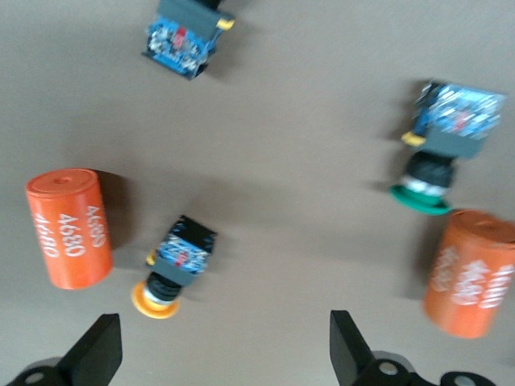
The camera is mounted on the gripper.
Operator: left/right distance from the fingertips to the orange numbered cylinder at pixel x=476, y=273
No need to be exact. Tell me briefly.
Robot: It comes to 16 centimeters to the right.
